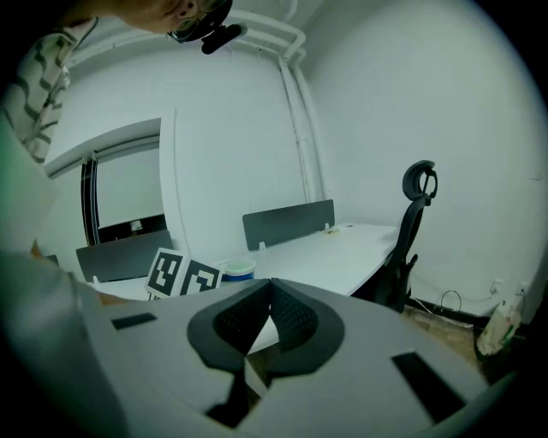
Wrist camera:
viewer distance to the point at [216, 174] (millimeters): 813
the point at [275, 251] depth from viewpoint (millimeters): 796
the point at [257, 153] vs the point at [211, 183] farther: point at [257, 153]
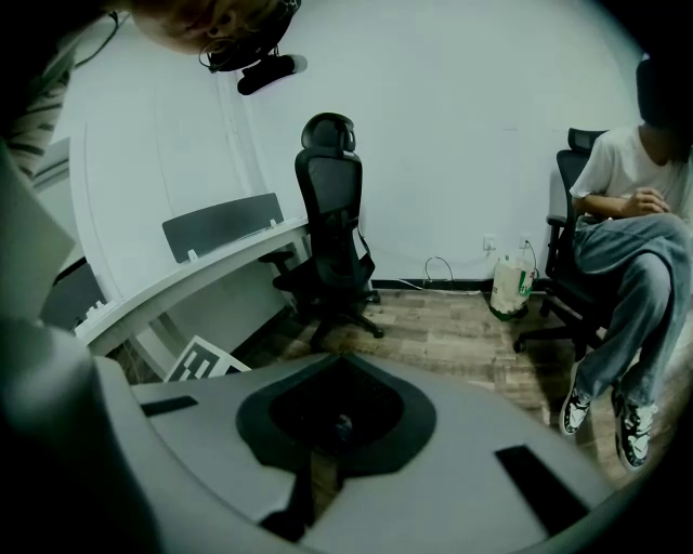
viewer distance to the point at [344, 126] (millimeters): 563
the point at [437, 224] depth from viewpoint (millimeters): 977
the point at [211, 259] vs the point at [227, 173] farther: point at [227, 173]
